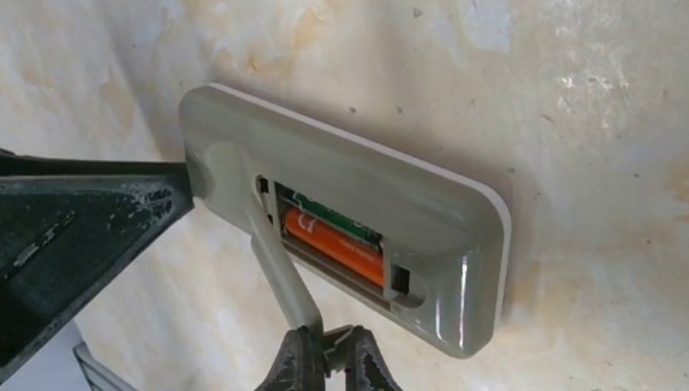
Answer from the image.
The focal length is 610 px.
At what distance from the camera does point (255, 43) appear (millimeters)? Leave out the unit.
202
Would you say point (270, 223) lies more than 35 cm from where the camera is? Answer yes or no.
no
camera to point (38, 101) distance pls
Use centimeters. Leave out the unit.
40
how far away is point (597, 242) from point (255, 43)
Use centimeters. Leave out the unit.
12
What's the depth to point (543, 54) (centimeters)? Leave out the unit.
13
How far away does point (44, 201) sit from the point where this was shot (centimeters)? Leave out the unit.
20
